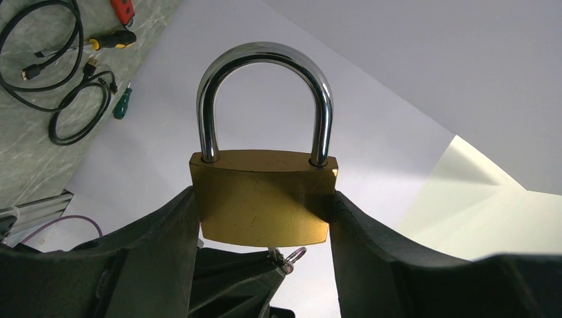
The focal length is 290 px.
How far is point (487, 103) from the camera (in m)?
0.689
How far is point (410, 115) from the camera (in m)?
0.879
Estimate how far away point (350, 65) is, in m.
0.845
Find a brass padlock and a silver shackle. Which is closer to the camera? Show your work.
Brass padlock: at (264, 189), depth ≈ 12.7 cm
Silver shackle: at (256, 52), depth ≈ 10.3 cm
Depths: 10.3 < 12.7
Closer to the camera: silver shackle
